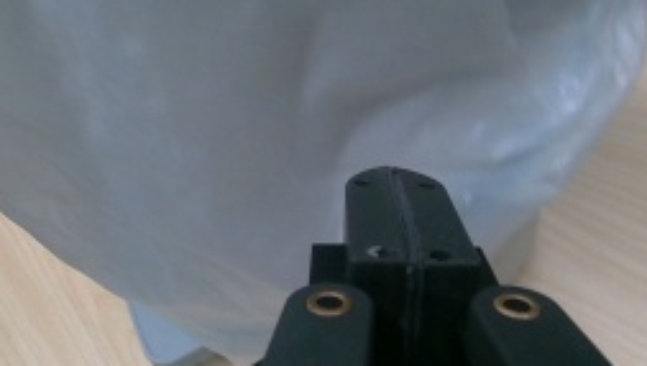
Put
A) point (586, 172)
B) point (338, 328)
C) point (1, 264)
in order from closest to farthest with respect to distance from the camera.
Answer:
point (338, 328) < point (586, 172) < point (1, 264)

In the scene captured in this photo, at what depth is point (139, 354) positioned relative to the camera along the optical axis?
11.58 inches

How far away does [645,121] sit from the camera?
1.065ft

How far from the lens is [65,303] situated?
1.071 feet

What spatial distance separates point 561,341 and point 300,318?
0.031 m

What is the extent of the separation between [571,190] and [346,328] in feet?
0.901

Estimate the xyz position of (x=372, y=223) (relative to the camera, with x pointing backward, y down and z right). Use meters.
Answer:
(-0.090, 0.007, 0.008)

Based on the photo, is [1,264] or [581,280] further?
[1,264]

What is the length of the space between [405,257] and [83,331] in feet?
0.926

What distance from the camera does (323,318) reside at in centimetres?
7.0

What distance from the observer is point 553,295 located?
0.890 feet

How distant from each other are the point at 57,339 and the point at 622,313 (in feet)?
0.964

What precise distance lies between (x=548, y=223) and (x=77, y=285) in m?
0.272

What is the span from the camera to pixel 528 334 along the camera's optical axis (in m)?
0.065

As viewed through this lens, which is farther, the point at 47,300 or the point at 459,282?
the point at 47,300

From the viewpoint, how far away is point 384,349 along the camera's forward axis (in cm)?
8.0

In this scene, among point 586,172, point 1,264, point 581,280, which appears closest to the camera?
point 581,280

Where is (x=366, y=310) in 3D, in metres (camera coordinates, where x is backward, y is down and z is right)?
(-0.071, 0.016, 0.006)

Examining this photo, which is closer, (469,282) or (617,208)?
(469,282)

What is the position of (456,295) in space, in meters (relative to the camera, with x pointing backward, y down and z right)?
(-0.078, 0.016, 0.019)

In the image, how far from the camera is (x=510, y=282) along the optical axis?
281 millimetres

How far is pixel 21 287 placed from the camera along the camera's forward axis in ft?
1.120
